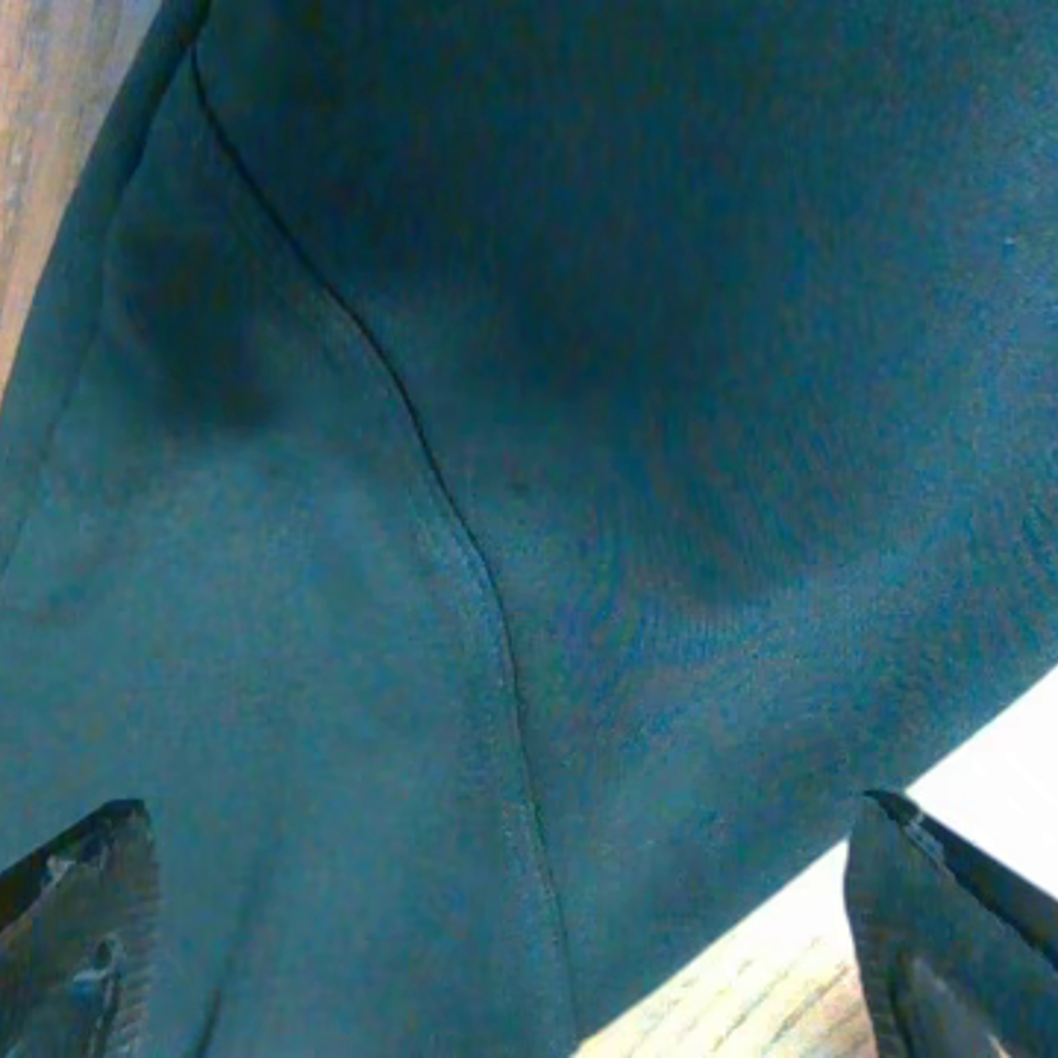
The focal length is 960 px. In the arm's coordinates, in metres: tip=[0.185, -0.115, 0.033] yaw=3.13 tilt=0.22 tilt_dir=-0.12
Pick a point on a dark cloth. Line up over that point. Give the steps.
Dark cloth: at (662, 362)
Going straight down, the gripper lands at: (568, 640)
Error right in the picture ≈ 0.011 m
Error up in the picture ≈ 0.041 m
Picture right, in the arm's axes = (cos(yaw), sin(yaw)) = (cos(3.13), sin(3.13)) = (-1.000, 0.012)
Picture up, in the arm's axes = (-sin(yaw), cos(yaw)) = (-0.012, -1.000)
Move = error right × picture right + error up × picture up = 0.011 × (-1.000, 0.012) + 0.041 × (-0.012, -1.000) = (-0.011, -0.041) m
New position = tip + move = (0.185, -0.115) + (-0.011, -0.041) = (0.174, -0.156) m
Distance to move = √((-0.011)² + (-0.041)²) = 0.042 m
Lined up before moving (within 0.02 m)? 0.042 ≥ 0.02, so no
